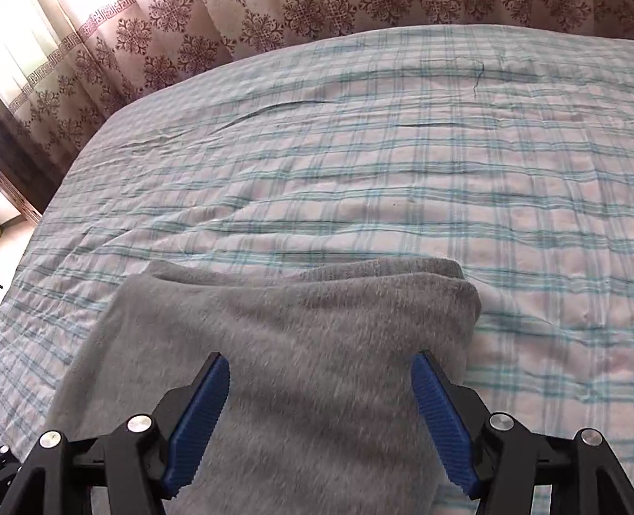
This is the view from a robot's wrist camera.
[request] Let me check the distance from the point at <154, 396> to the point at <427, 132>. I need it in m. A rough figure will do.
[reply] Roughly 0.30 m in a straight line.
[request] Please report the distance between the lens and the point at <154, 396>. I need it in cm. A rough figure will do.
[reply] It's about 16 cm away.
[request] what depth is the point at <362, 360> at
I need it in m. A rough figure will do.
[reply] Looks like 0.14 m.
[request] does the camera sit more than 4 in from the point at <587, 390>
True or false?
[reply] True
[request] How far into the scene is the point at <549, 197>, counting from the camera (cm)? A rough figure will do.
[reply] I'd say 20 cm.
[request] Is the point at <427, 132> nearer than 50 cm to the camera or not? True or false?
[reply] True
